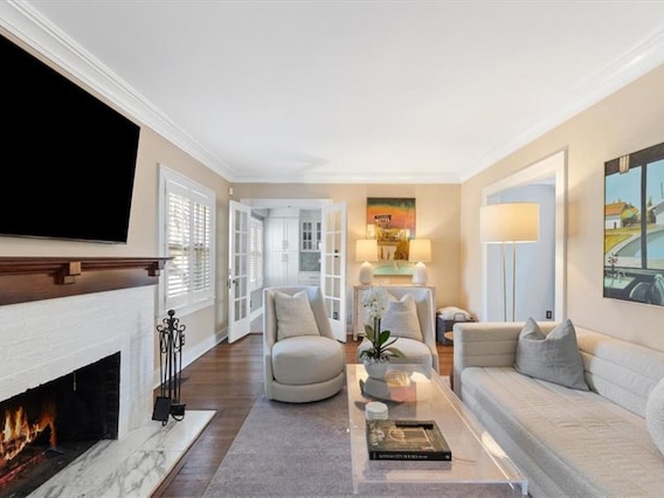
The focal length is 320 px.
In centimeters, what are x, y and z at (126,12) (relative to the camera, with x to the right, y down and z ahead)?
(-107, -124, 172)

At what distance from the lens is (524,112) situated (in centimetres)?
281

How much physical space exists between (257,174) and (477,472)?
4.64 metres

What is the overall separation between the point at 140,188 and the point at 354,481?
111 inches

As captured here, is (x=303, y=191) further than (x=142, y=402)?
Yes

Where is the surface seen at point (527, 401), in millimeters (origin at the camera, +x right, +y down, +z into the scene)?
(1135, 882, 1820)

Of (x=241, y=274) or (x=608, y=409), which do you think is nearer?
(x=608, y=409)

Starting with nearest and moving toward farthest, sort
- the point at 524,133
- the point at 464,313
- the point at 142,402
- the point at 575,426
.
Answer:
the point at 575,426 < the point at 142,402 < the point at 524,133 < the point at 464,313

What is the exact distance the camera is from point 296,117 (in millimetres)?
2978

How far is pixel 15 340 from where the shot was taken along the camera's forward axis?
1571 mm

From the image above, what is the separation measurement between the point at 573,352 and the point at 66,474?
10.4 feet

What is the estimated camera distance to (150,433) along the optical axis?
231 centimetres

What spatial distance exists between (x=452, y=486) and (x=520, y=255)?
3.65 m

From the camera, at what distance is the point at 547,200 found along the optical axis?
176 inches

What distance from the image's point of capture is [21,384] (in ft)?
5.23

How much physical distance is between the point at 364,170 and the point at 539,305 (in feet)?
10.6

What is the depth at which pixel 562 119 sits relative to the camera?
8.71 ft

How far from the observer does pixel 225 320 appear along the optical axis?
4.85m

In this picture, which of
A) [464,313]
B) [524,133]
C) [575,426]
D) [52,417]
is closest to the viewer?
[575,426]

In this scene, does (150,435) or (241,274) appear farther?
(241,274)

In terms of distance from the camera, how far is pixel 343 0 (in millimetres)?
1597

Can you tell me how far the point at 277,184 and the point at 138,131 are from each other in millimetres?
2704

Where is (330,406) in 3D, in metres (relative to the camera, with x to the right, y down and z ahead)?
(-0.01, 1.32, 2.69)
